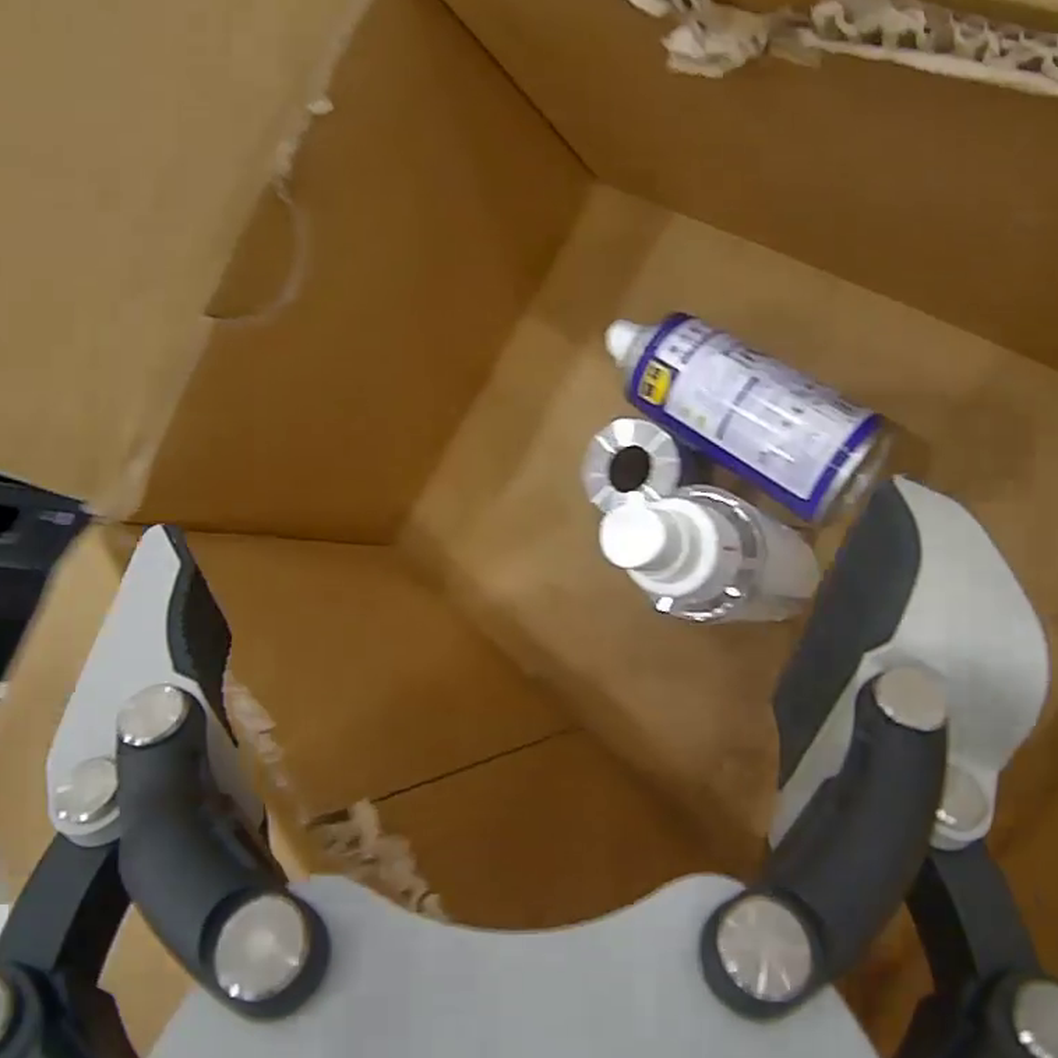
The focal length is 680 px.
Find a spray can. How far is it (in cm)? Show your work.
Pixel: (780, 429)
Endpoints: (713, 458), (768, 356)
Size in the image = √((768 - 713)² + (458 - 356)²) = 116 px
Physical size ≈ 4.3 cm
Distance from the camera = focal length · physical size / size in the image = 680 · 4.3 / 116 = 25.2 cm
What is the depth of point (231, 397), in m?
0.26
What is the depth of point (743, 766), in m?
0.26
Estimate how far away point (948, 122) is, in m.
0.14
